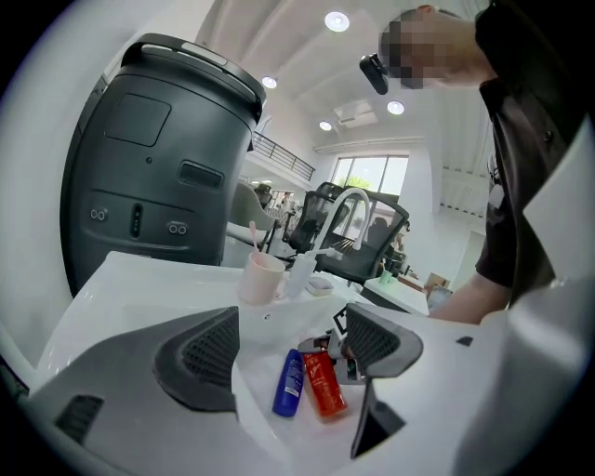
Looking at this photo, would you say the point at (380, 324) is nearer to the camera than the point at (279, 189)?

Yep.

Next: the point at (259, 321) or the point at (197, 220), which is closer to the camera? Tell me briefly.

Looks like the point at (259, 321).

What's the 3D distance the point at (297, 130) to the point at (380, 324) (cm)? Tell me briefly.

710 cm or so.

